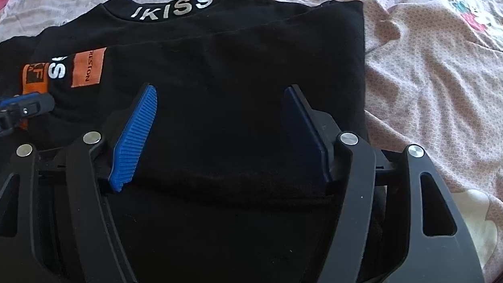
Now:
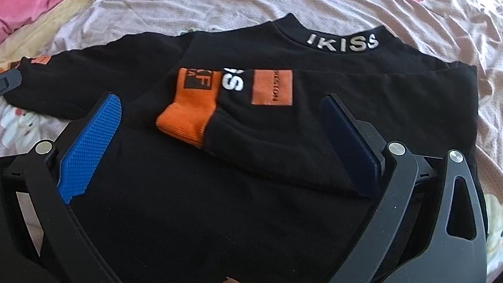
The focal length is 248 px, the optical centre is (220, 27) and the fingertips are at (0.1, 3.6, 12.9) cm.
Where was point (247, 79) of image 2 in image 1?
[69, 64]
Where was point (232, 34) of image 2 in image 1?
[72, 23]
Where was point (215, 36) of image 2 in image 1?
[60, 29]
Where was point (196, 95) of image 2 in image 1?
[34, 88]
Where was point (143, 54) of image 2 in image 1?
[10, 58]
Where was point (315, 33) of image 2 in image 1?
[142, 6]
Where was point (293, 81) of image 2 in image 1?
[103, 59]
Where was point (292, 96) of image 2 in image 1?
[100, 74]
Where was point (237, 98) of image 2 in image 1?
[61, 85]
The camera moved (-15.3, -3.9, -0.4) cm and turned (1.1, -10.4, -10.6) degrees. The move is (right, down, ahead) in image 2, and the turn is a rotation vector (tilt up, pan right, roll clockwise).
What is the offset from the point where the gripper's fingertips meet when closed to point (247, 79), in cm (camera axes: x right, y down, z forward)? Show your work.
In image 1: (69, 64)
Lens distortion: too large to triangulate
Estimated depth ≈ 26.0 cm
Right of the camera = (x − centre x) × depth ÷ focal length = (247 − 220) × 26.0 ÷ 248 = 2.8 cm
Down from the camera = (y − centre y) × depth ÷ focal length = (79 − 27) × 26.0 ÷ 248 = 5.5 cm
Offset = (right, down, depth) − fingertips = (2.8, 5.5, 26.0) − (0.1, 3.6, 12.9) = (2.7, 1.9, 13.1) cm
Between the fingers? no
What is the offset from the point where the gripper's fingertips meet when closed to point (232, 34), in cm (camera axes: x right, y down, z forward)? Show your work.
In image 1: (72, 23)
Lens distortion: too large to triangulate
Estimated depth ≈ 32.0 cm
Right of the camera = (x − centre x) × depth ÷ focal length = (232 − 220) × 32.0 ÷ 248 = 1.5 cm
Down from the camera = (y − centre y) × depth ÷ focal length = (34 − 27) × 32.0 ÷ 248 = 0.9 cm
Offset = (right, down, depth) − fingertips = (1.5, 0.9, 32.0) − (0.1, 3.6, 12.9) = (1.4, -2.7, 19.1) cm
Between the fingers? no
